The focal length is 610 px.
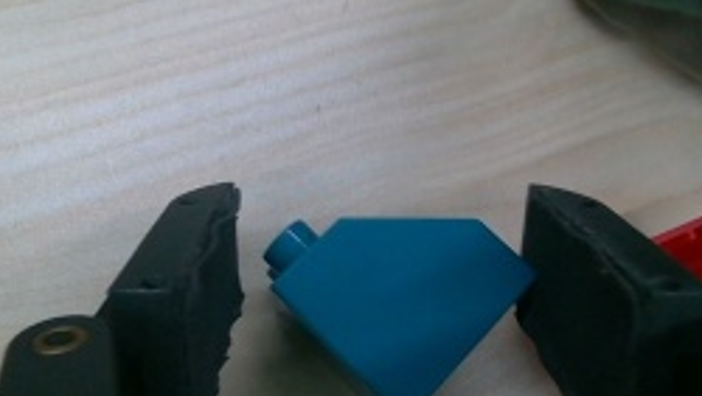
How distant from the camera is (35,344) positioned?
0.07m

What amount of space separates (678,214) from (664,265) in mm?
70

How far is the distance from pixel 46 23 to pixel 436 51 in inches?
3.58

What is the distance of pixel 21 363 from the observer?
2.48 inches

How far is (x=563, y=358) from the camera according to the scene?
0.283 ft

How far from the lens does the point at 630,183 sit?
0.14 m

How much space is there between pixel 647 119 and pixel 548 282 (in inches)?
2.85

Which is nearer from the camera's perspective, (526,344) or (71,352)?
(71,352)

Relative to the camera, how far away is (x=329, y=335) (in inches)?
3.14

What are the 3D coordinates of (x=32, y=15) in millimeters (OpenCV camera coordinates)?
(-74, -42, 139)

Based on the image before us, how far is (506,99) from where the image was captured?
141mm

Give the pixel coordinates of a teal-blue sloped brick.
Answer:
(400,304)

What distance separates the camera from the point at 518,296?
81 millimetres

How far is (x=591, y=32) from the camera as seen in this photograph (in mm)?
148

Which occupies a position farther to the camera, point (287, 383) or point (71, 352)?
point (287, 383)

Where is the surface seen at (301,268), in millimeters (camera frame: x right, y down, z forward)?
(-7, 9, 80)

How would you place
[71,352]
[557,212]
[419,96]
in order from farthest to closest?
1. [419,96]
2. [557,212]
3. [71,352]

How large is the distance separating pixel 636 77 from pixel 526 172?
1.47 inches
